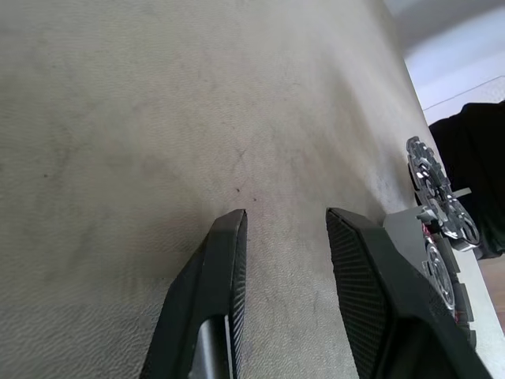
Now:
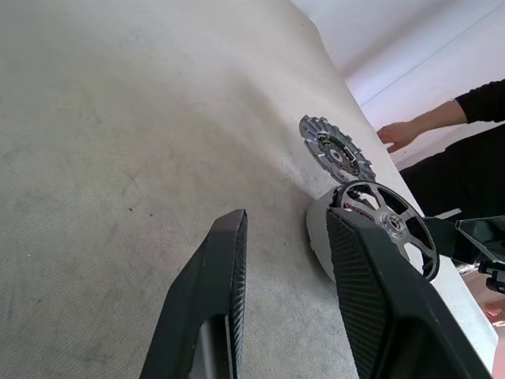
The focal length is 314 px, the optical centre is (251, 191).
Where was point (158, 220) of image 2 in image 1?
[260, 206]
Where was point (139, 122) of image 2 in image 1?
[248, 94]
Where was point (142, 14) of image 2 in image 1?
out of view
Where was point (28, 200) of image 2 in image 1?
[152, 162]
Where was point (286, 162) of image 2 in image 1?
[364, 163]
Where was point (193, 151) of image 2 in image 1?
[291, 135]
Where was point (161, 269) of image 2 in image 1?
[261, 262]
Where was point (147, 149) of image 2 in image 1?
[254, 125]
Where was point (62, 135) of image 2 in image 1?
[183, 94]
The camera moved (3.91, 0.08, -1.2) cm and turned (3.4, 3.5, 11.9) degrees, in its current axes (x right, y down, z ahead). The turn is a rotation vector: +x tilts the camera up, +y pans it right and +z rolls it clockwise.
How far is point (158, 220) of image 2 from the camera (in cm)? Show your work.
Match in image 1: (260, 206)
Lens distortion: small
Corrected for the turn = (260, 206) rotated by (-3.4, -3.5, -11.9) degrees = (246, 224)
Disparity in x = 246 - 158 = 88 px
Pixels from centre = 246 - 251 = -5 px
Depth = (focal length * move right - pixels from centre * move ahead) / disparity = (314 * 3.91 - (-5) * (-1.2)) / 88 = (1227.74 - 6) / 88 = 1221.74 / 88 = 13.9 cm
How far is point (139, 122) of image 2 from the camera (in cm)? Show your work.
Match in image 1: (248, 94)
Lens distortion: small
Corrected for the turn = (248, 94) rotated by (-3.4, -3.5, -11.9) degrees = (211, 118)
Disparity in x = 211 - 139 = 72 px
Pixels from centre = 211 - 251 = -40 px
Depth = (focal length * move right - pixels from centre * move ahead) / disparity = (314 * 3.91 - (-40) * (-1.2)) / 72 = (1227.74 - 48) / 72 = 1179.74 / 72 = 16.4 cm
